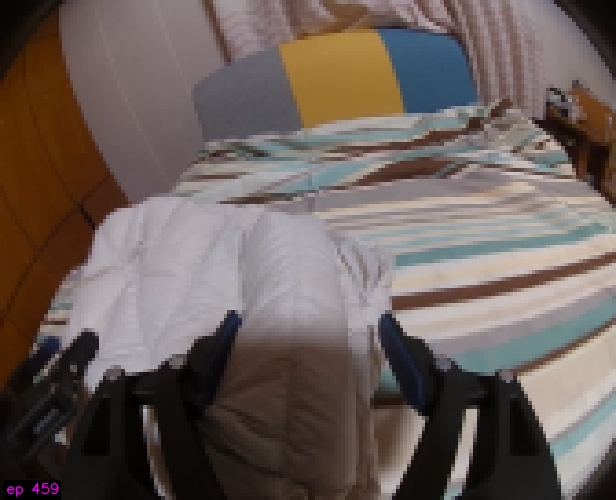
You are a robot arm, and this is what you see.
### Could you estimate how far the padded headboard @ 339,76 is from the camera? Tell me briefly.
65.4 cm.

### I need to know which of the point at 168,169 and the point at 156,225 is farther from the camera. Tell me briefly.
The point at 168,169 is farther.

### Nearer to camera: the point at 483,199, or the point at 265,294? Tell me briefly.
It's the point at 265,294.

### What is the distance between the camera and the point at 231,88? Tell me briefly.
Looks like 68.8 cm.

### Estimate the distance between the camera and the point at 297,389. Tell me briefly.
That's 7.4 cm.

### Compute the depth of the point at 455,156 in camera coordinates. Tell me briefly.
I'd estimate 43.7 cm.

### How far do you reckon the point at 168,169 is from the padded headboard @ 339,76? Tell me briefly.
Around 109.7 cm, point to point.

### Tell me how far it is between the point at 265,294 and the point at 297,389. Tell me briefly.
That's roughly 4.9 cm.

